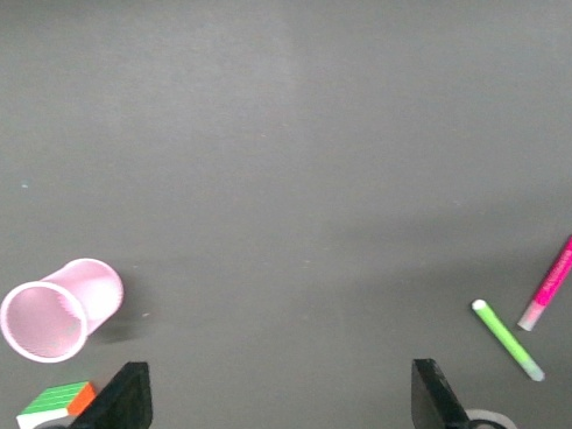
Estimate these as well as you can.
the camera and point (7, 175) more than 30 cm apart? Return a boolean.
True
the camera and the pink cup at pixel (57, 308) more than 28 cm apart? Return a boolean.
True
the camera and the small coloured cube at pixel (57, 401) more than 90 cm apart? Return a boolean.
False
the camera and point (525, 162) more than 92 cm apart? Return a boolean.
False
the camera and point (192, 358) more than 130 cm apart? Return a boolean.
False
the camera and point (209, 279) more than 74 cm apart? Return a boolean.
False
